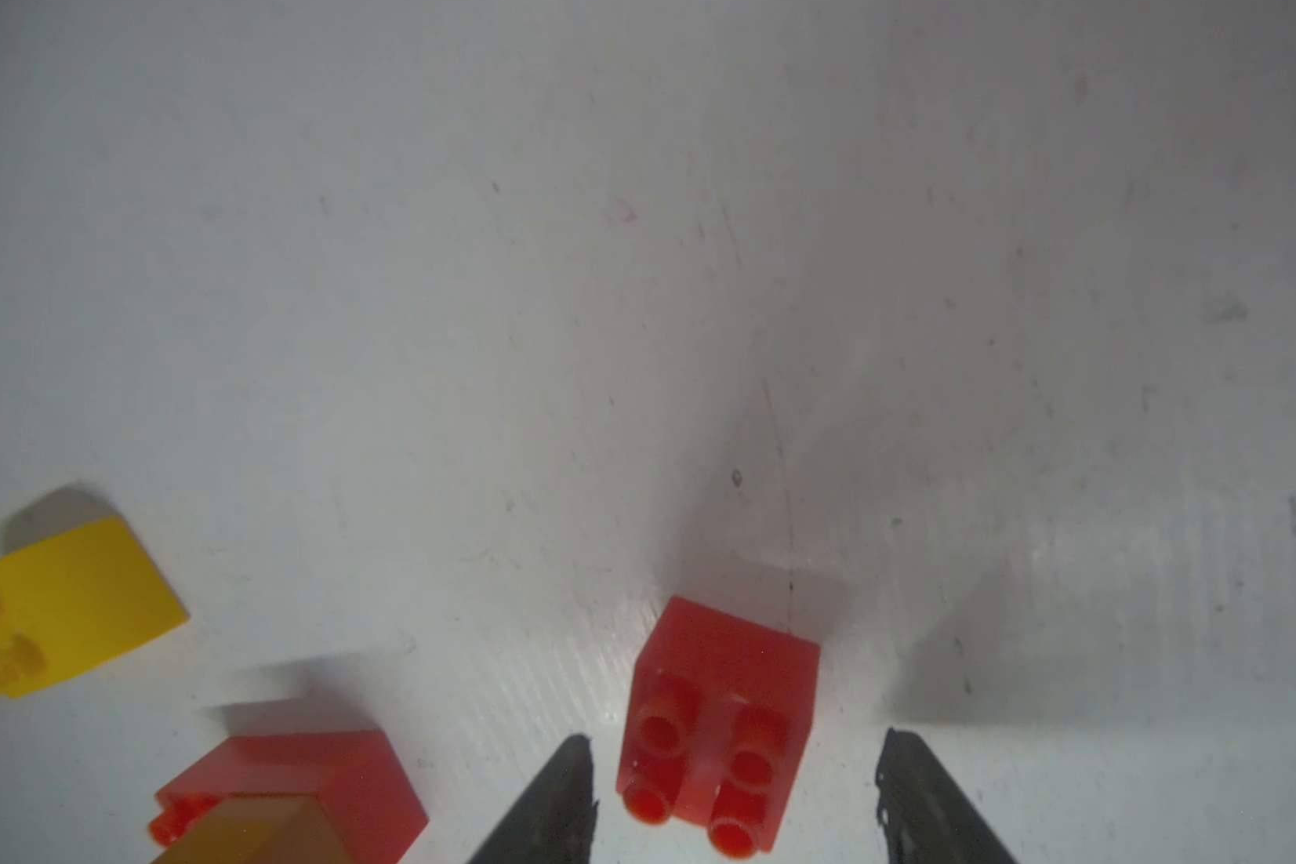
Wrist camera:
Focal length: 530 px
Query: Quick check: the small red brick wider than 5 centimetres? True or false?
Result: False
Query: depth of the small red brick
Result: I'd estimate 8.8 centimetres.
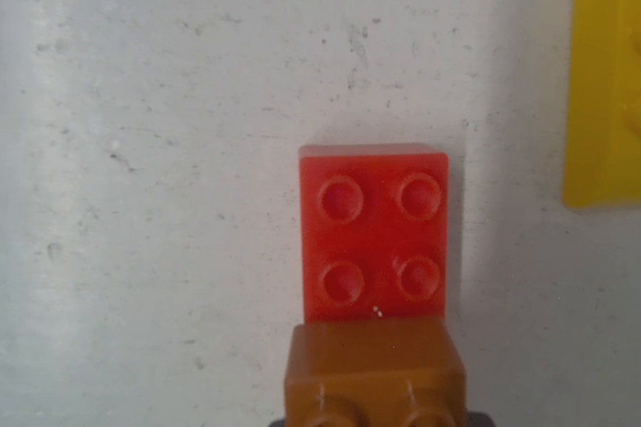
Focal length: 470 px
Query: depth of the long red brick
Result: I'd estimate 9.6 centimetres.
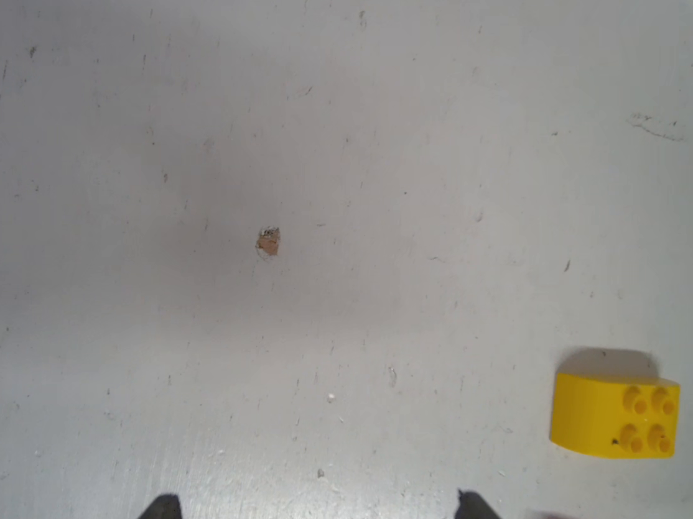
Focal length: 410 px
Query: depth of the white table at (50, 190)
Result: I'd estimate 15.4 centimetres.
